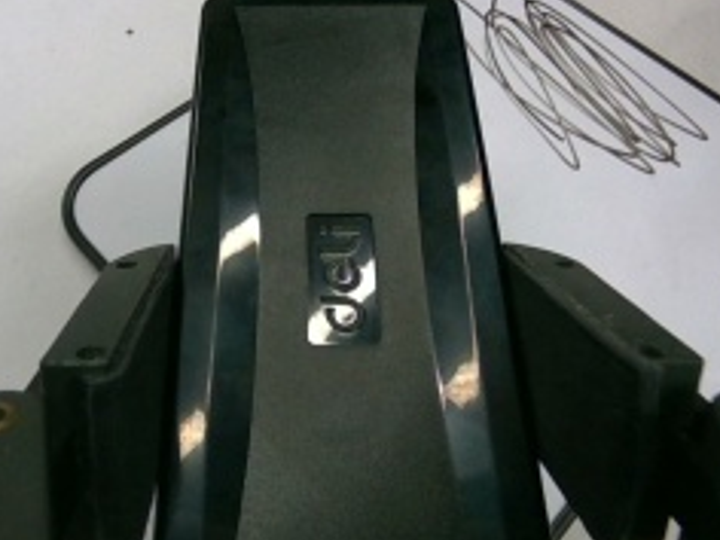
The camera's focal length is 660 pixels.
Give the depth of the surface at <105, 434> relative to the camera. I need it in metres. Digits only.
0.064

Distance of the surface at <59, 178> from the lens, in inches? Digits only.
7.6

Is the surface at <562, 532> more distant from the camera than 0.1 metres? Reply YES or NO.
YES

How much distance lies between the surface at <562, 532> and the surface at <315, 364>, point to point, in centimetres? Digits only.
11.7

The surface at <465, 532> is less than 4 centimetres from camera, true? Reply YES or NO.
NO

